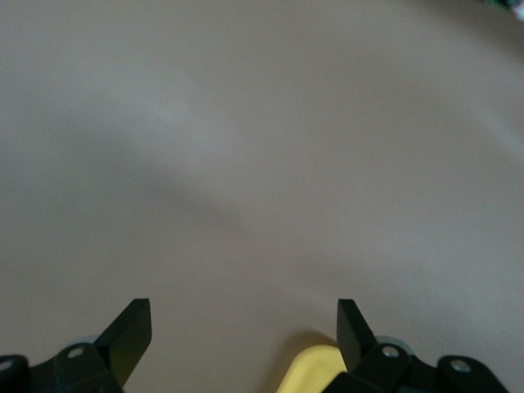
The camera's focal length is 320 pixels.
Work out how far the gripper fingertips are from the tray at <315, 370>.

9.5 inches

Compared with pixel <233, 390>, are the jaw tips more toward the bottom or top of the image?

top

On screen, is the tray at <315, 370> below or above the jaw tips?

below

